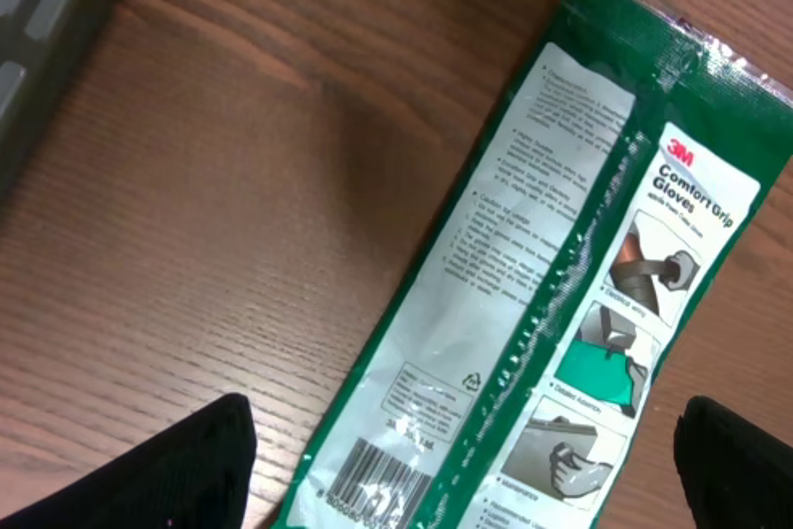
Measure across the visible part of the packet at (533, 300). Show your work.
True size ≈ 12.4 cm
Endpoints: (427, 241), (658, 370)
Size in pixels = √((658 - 427)² + (370 - 241)²) = 265 px
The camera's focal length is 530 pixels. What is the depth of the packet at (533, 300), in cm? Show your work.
Distance from the camera = focal length × true size / size in pixels = 530 × 12.4 / 265 = 24.8 cm
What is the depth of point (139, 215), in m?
0.217
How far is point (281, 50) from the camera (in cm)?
22.8
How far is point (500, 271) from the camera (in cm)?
22.9
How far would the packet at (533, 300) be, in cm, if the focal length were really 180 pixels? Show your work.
Distance from the camera = focal length × true size / size in pixels = 180 × 12.4 / 265 = 8.4 cm
